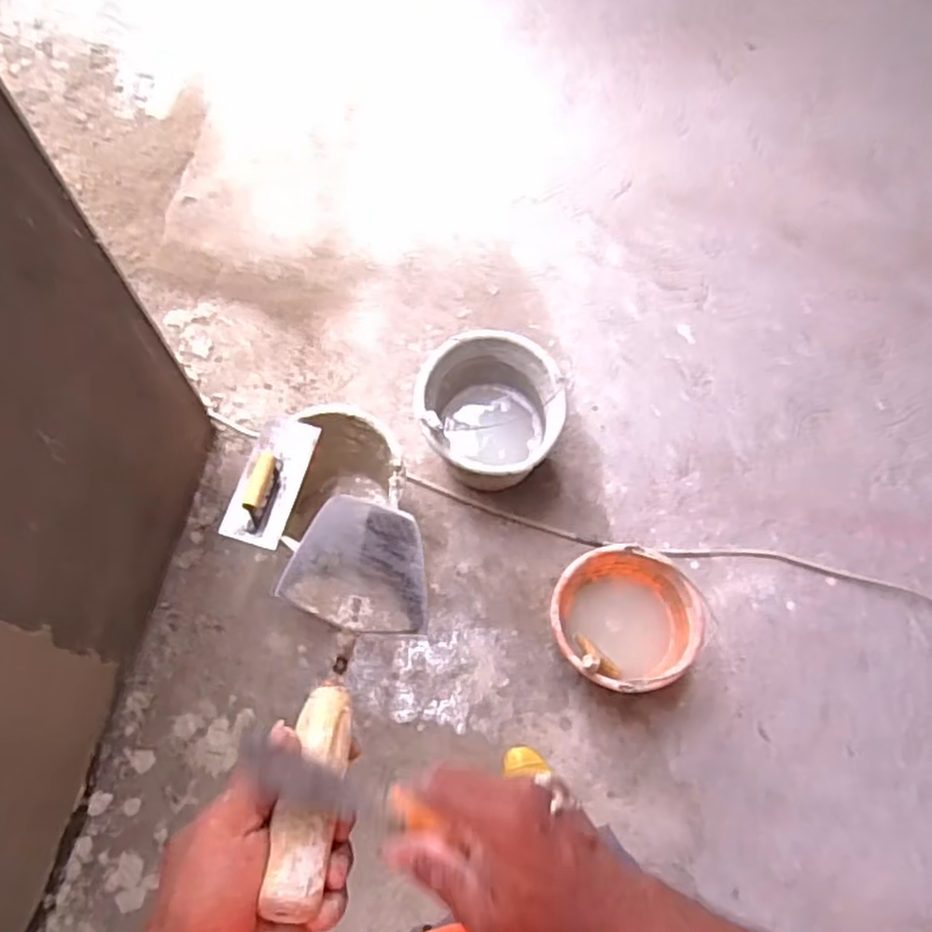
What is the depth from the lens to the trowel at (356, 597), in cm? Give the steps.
Edges: (335, 494), (312, 920)
Actual size across the view ≈ 24.9 cm
Size in pixels = sqrt((335 - 312)^2 + (920 - 494)^2) = 427 px
Focal length ≈ 740 px
Depth = focal length * actual size / size in pixels = 740 * 24.9 / 427 = 43.2 cm
